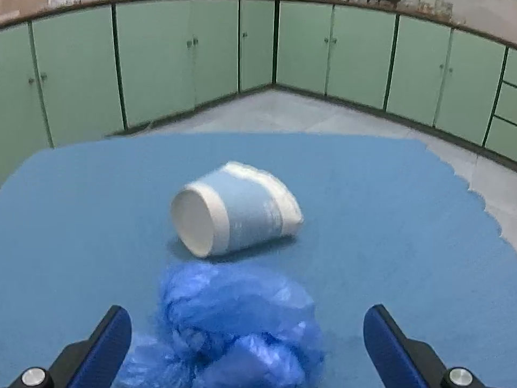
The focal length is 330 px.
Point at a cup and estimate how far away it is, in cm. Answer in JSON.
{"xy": [235, 208], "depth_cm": 22.0}
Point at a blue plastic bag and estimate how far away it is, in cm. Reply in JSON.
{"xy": [238, 341], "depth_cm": 14.6}
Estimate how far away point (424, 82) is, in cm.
176.2
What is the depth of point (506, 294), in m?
0.20
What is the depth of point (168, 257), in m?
0.24
